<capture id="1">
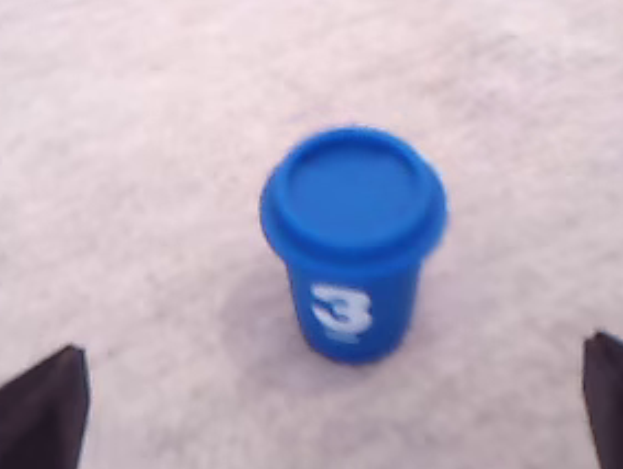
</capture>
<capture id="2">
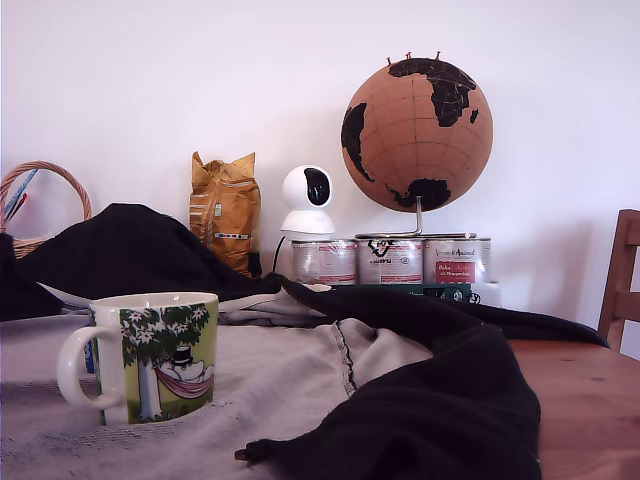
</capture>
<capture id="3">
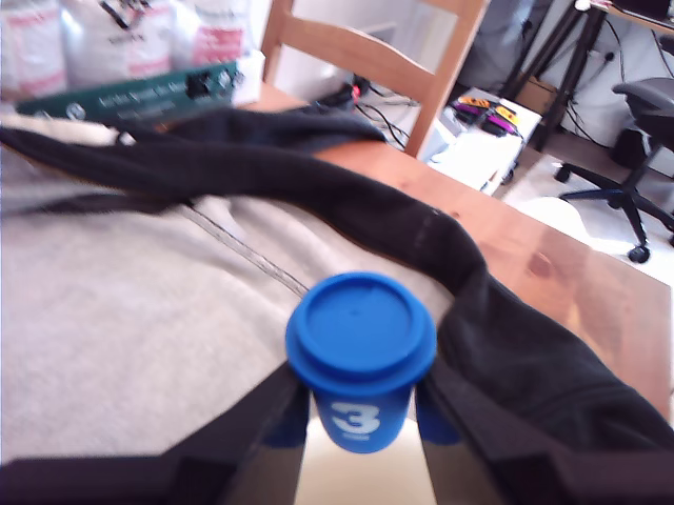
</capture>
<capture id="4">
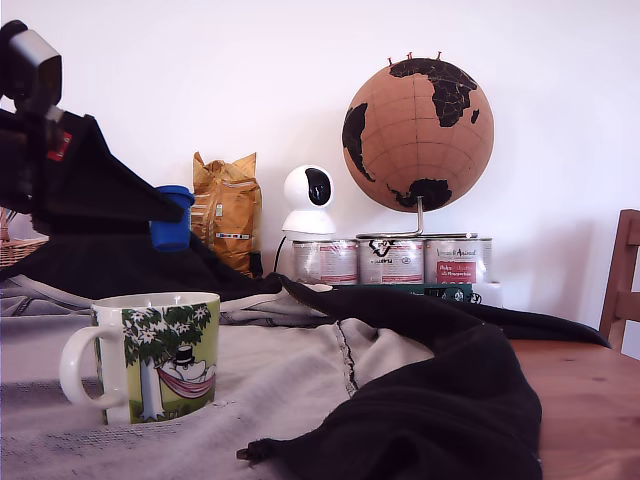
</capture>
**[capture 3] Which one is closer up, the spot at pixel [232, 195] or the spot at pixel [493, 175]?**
the spot at pixel [232, 195]

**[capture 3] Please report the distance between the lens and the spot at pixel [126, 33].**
38.7 centimeters

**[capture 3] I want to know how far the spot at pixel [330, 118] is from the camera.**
47.7 centimeters

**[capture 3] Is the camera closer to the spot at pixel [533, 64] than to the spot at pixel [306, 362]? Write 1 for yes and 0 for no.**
0

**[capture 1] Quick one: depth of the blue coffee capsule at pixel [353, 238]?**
17.6 centimeters

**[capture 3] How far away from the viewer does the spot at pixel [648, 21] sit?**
166.8 centimeters

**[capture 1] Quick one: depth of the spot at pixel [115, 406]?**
20.3 centimeters

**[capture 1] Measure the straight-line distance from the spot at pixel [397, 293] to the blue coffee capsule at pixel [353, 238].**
1.7 centimeters

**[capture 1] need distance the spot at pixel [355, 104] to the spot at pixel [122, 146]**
6.2 centimeters

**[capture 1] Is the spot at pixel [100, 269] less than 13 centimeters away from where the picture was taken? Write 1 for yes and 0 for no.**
0

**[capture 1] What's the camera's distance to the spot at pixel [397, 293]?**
18.7 centimeters

